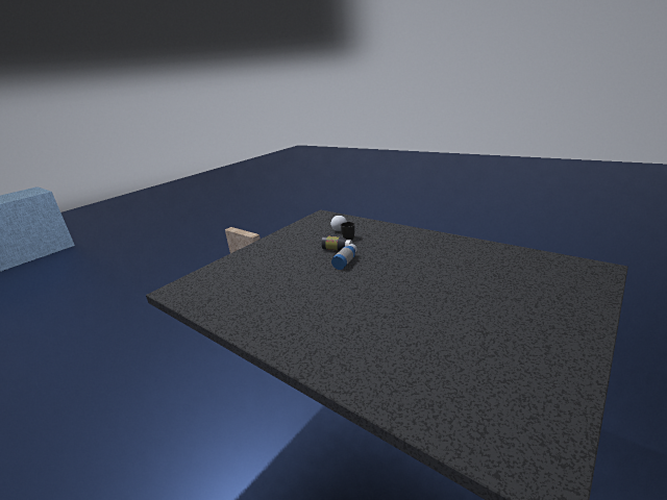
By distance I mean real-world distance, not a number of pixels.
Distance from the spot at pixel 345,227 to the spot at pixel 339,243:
0.090 meters
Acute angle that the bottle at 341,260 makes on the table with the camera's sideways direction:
63 degrees
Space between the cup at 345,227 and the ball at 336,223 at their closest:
0.027 meters
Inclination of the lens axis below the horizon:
25 degrees
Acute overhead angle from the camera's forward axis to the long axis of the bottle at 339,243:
65 degrees
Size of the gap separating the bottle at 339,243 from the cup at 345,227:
0.048 meters
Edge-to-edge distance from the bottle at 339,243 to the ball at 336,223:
0.099 meters
